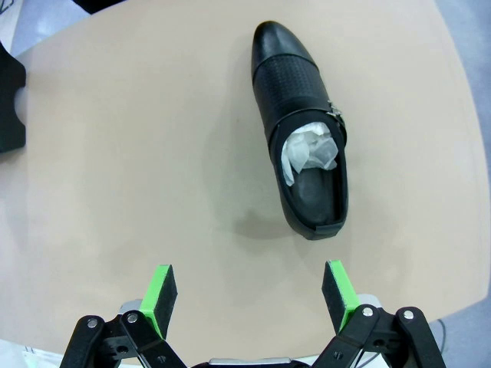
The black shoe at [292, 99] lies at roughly 0.268 m from the camera.
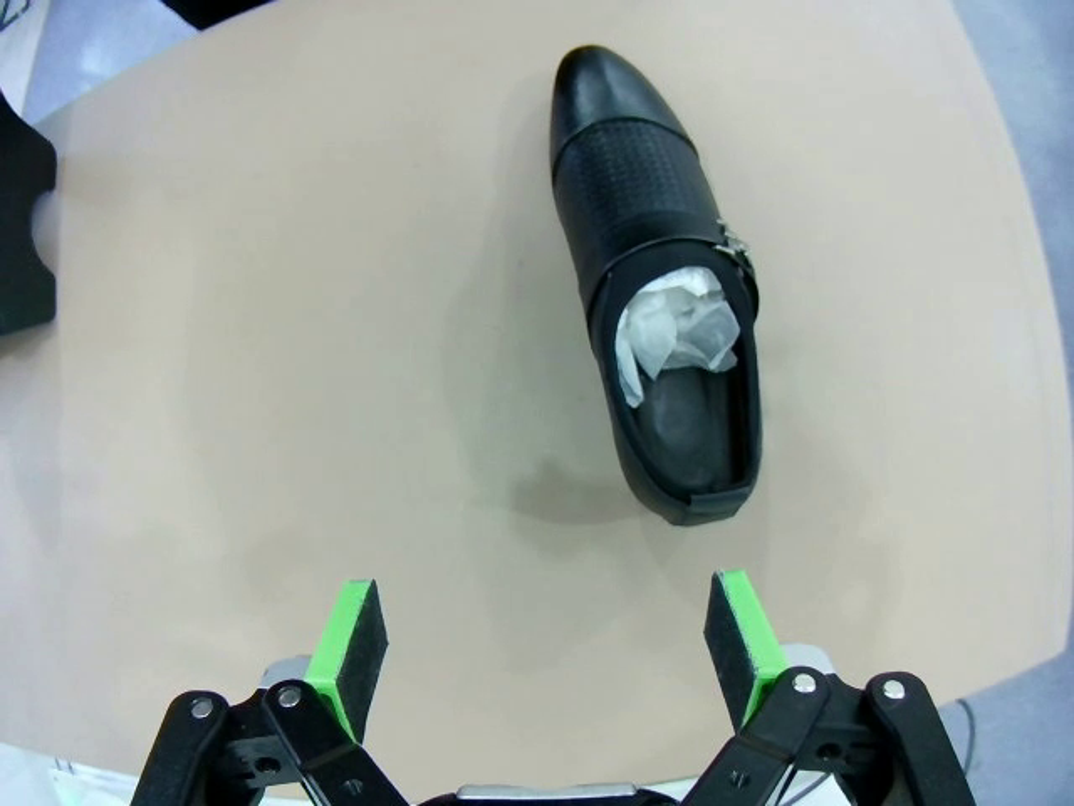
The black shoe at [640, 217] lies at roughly 0.267 m from the camera.
